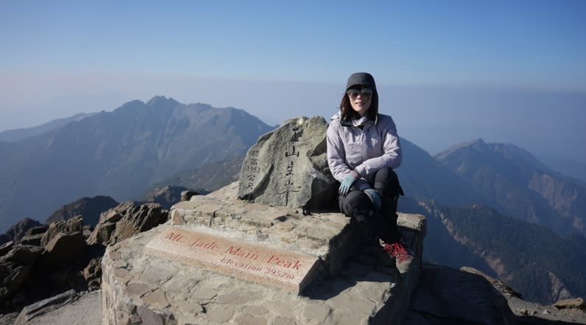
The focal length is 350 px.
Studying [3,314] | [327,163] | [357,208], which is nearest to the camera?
[357,208]

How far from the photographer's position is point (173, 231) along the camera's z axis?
6664 millimetres

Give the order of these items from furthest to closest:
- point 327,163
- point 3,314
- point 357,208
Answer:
point 3,314, point 327,163, point 357,208

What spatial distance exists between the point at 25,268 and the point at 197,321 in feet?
24.3

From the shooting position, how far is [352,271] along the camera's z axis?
569 cm

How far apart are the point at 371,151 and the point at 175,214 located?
3.88 m

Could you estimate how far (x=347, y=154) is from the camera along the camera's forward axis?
235 inches

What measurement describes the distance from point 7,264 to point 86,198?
81.2 ft

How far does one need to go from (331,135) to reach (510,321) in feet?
17.0

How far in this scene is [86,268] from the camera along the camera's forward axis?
9.87 meters

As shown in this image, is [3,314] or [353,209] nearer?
[353,209]

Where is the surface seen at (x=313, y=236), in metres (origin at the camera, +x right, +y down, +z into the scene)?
(0.32, 1.15, 5.52)

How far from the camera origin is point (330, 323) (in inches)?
172

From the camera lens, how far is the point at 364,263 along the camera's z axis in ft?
19.7

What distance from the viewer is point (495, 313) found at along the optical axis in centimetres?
653

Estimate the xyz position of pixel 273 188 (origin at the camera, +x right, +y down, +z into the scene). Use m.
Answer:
(-0.38, 0.51, 6.98)

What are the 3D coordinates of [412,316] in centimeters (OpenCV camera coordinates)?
(218, 280, 644)

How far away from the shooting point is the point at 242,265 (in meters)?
5.50

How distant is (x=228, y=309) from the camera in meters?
4.78

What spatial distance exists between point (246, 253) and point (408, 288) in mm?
3146

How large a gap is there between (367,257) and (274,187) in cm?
218

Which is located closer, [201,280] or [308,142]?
[201,280]

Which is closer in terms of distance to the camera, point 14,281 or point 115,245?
point 115,245
